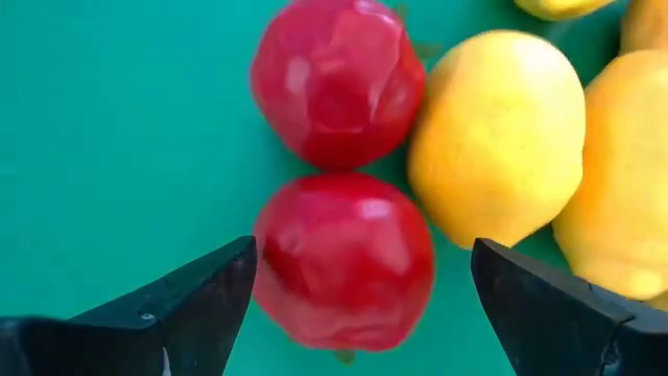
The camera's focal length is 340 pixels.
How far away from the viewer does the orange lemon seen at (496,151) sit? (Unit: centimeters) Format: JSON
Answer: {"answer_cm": 11.2}
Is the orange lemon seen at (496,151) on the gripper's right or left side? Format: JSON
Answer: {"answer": "right"}
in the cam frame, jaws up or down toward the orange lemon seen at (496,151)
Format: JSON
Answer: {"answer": "up"}
